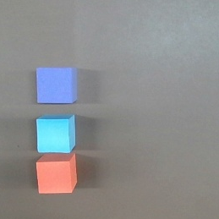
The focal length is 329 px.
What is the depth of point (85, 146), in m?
0.641
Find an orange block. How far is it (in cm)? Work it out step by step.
Location: (57, 173)
Endpoints: (36, 174), (77, 172)
Apparent span = √((77 - 36)² + (174 - 172)²) = 41 px
Real span ≈ 7.5 cm
Depth = focal length × real span / apparent span = 329 × 7.5 / 41 = 60.2 cm
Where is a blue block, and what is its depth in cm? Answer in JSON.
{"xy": [55, 134], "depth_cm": 57.7}
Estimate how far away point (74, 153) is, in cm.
64.0
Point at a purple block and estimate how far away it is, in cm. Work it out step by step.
Location: (57, 86)
Endpoints: (36, 85), (77, 85)
Apparent span = 77 - 36 = 41 px
Real span ≈ 6.9 cm
Depth = focal length × real span / apparent span = 329 × 6.9 / 41 = 55.4 cm
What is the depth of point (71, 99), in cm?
56.2
